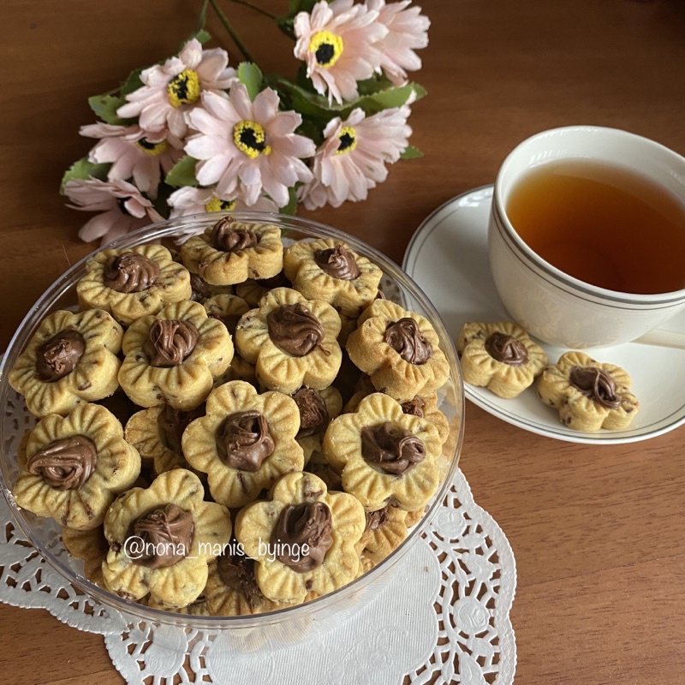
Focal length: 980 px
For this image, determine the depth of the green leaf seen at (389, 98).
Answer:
40.7 cm.
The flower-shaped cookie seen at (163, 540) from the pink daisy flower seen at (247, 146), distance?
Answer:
16.4 cm.
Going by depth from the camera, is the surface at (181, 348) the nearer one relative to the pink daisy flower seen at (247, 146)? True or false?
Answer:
True.
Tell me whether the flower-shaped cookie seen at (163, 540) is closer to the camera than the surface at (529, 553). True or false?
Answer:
True.
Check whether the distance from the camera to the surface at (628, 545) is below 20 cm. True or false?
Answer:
False.
